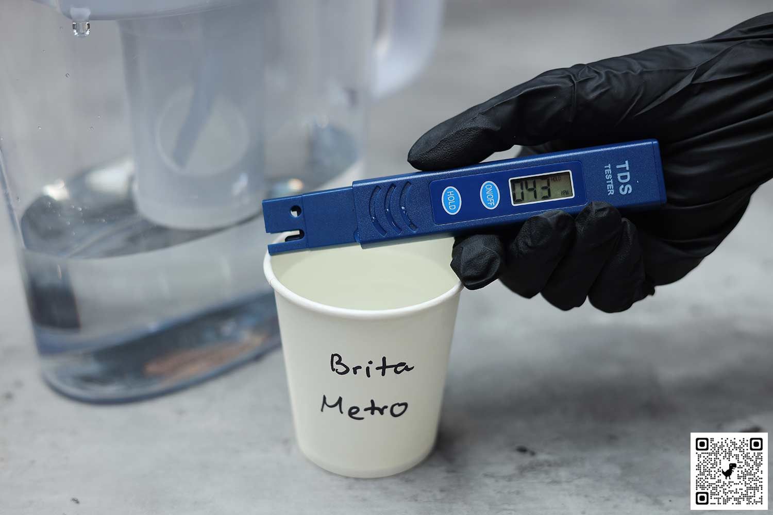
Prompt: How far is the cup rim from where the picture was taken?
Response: 43.1 centimetres

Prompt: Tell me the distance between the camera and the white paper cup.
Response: 43.9 centimetres

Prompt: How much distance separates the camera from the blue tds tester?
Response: 43.6 centimetres

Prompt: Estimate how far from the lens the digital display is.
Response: 43.7 centimetres

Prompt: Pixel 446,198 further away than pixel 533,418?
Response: no

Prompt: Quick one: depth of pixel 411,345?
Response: 44.4 centimetres

